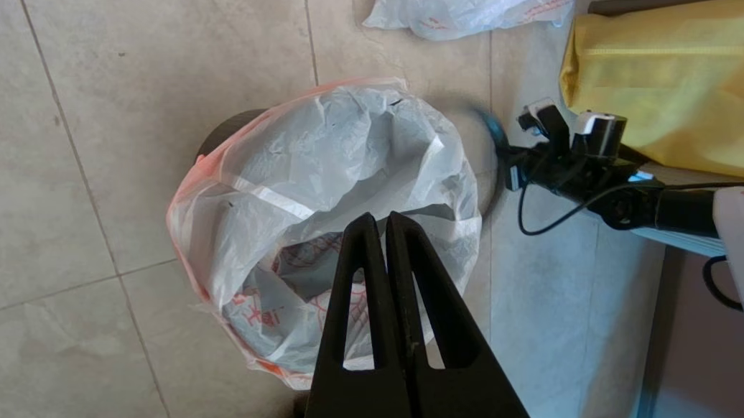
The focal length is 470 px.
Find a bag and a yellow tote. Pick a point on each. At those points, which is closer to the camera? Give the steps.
Bag: at (347, 154), depth ~ 37.8 cm
Yellow tote: at (689, 67), depth ~ 64.9 cm
Depths: 37.8 < 64.9
Answer: bag
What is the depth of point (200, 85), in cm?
55.9
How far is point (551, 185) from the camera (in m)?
0.667
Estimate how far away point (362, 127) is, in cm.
36.7
